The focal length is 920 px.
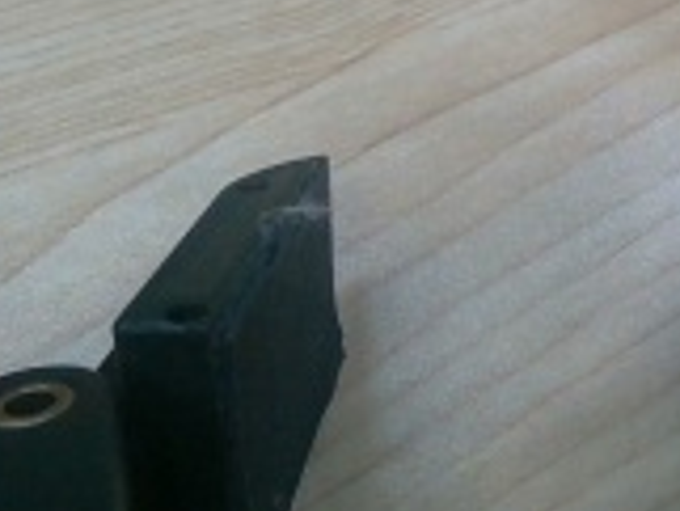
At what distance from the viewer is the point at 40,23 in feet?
0.453

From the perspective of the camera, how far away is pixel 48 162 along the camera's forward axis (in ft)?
0.416

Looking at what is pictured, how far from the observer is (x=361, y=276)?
113mm

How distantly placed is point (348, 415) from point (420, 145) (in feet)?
0.120

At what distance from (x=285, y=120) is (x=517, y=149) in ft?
0.103

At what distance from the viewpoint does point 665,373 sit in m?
0.102

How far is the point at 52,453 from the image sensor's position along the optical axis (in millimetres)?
65

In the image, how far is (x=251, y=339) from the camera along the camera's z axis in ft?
0.237

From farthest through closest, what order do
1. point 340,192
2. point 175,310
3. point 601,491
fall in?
point 340,192 > point 601,491 > point 175,310

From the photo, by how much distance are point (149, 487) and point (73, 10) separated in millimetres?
87

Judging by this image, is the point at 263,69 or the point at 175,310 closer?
the point at 175,310

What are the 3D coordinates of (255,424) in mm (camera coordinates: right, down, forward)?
(-6, 13, 73)

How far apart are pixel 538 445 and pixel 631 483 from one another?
11mm

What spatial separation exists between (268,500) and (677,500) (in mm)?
47

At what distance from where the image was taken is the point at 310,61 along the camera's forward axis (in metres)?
0.128

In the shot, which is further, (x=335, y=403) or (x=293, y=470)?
(x=335, y=403)

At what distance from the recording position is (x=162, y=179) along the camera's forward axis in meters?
0.123

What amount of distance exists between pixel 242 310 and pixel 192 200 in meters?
0.053

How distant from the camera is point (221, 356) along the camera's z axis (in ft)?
0.224

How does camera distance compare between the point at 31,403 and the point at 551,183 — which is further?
the point at 551,183

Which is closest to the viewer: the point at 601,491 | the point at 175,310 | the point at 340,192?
the point at 175,310

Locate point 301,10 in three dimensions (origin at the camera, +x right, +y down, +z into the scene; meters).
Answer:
(-0.005, -0.035, 0.133)

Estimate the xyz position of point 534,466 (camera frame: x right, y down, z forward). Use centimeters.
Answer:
(2.1, 2.3, 10.0)
